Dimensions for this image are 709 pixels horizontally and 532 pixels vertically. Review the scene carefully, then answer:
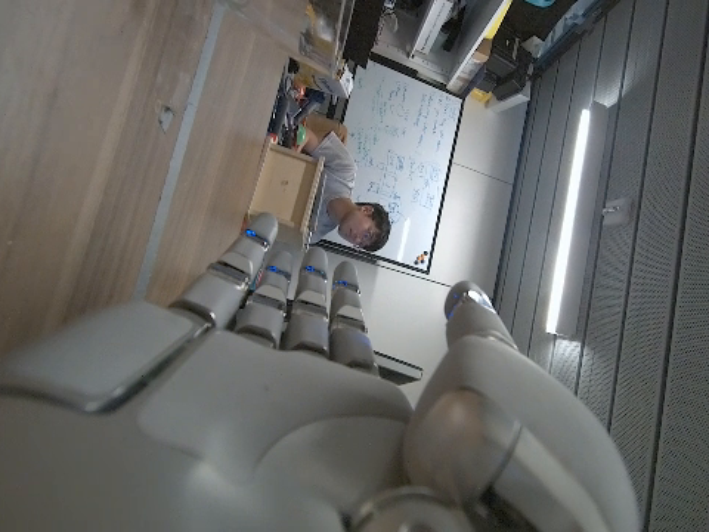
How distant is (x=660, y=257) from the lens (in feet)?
4.289

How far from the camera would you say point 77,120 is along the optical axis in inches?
6.49

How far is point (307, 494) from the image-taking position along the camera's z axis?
0.173ft

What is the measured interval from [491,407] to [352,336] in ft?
0.238

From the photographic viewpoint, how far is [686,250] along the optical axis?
121.9 centimetres

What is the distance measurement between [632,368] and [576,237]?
659 mm

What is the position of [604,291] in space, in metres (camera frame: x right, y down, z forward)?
(1.236, 0.118, 1.528)

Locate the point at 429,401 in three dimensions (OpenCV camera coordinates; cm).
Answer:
(1.4, 2.3, 5.8)

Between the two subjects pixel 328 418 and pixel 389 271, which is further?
pixel 389 271

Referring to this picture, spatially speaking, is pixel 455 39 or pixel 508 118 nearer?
pixel 455 39

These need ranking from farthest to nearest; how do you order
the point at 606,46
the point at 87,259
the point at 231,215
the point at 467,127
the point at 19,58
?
the point at 467,127 → the point at 606,46 → the point at 231,215 → the point at 87,259 → the point at 19,58

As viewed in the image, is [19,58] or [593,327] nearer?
[19,58]

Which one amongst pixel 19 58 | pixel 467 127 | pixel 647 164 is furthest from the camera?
pixel 467 127

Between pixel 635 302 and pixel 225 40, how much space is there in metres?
1.764

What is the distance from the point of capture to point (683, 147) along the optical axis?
4.328 feet

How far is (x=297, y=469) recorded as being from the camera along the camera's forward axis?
55mm

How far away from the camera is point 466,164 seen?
7.858ft

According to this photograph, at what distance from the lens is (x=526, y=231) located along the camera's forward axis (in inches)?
87.20

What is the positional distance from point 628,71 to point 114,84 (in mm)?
2367

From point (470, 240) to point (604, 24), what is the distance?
143.9 centimetres

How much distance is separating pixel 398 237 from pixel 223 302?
203.0cm

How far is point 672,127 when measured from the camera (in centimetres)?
138.4

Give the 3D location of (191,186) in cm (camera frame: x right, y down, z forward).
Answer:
(-14.7, -6.6, 31.0)
